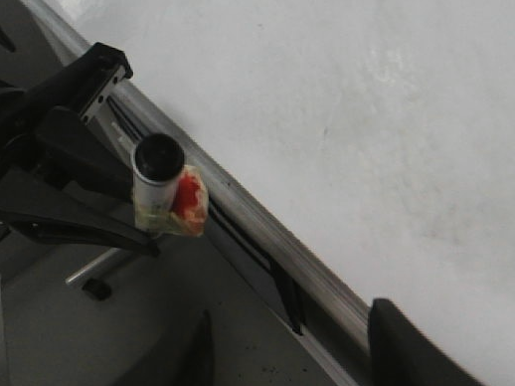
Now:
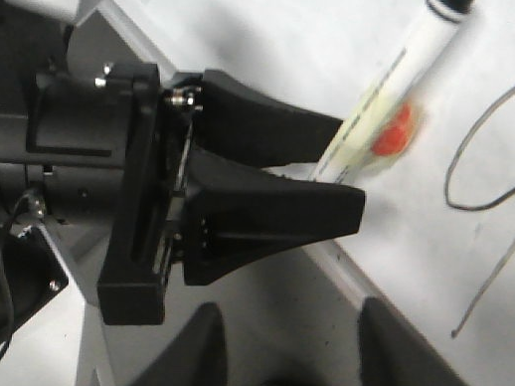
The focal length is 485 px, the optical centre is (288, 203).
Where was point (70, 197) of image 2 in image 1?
moved
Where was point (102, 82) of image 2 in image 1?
moved
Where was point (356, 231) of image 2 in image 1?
moved
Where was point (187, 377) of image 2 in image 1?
on the gripper
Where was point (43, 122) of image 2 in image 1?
moved
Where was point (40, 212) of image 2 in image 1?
moved
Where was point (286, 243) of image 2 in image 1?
moved
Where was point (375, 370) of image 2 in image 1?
on the gripper
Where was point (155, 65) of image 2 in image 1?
moved
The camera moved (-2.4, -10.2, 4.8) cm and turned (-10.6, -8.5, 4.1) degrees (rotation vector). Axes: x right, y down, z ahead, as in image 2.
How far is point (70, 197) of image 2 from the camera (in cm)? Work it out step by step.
Same point in image 1: it moved, so can't triangulate
Depth ≈ 19.1 cm
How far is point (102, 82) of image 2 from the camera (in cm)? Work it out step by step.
Same point in image 1: it moved, so can't triangulate
Depth ≈ 18.9 cm
